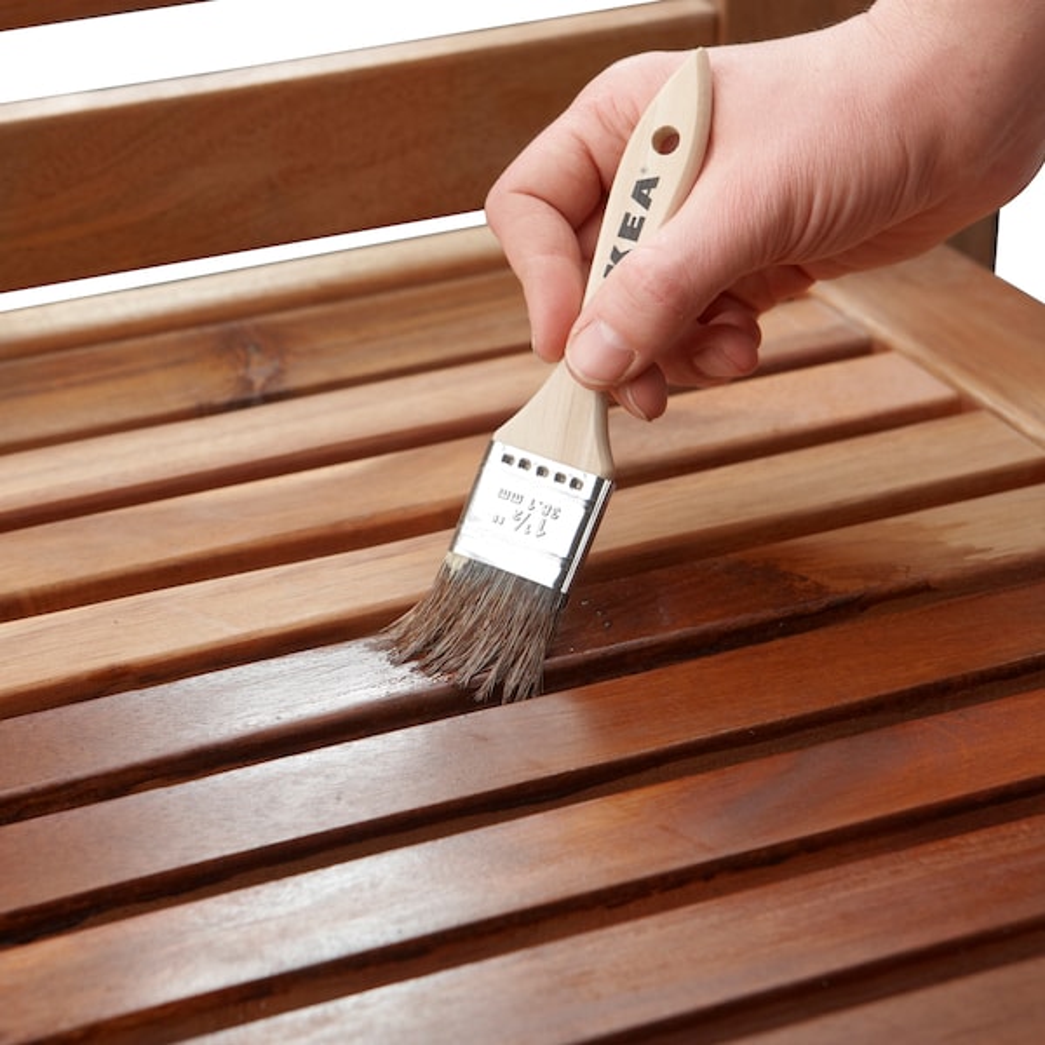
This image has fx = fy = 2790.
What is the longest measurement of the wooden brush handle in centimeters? 12.4 cm
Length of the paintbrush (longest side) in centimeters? 19.0 cm
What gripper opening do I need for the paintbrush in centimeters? 3.5 cm
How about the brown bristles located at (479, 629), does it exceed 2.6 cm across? Yep
